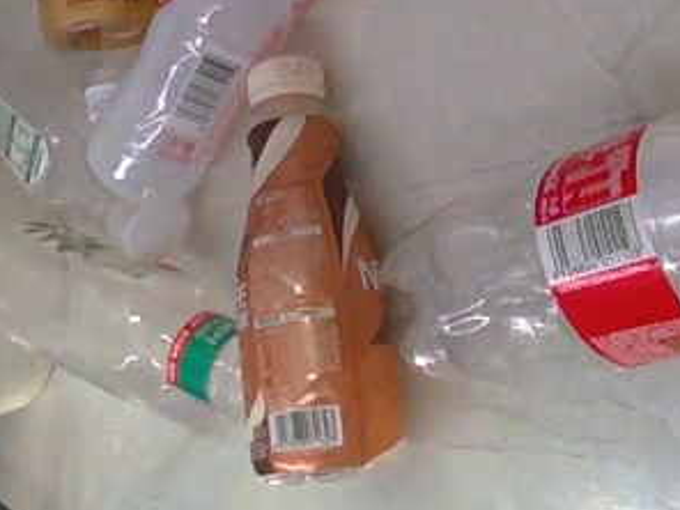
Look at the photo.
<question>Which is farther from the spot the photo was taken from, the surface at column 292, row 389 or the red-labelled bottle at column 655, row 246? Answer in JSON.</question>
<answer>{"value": "surface at column 292, row 389"}</answer>
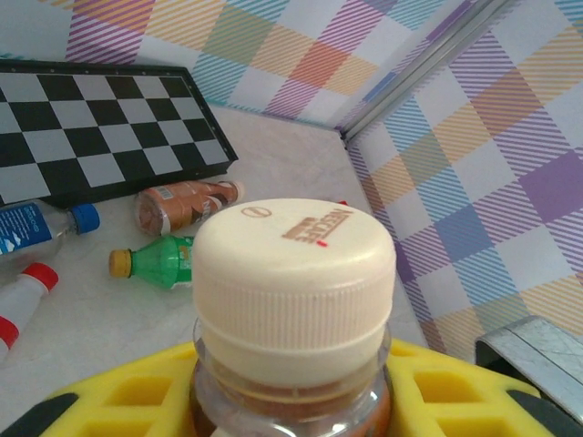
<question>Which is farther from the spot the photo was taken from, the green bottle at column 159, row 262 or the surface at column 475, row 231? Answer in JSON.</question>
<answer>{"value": "surface at column 475, row 231"}</answer>
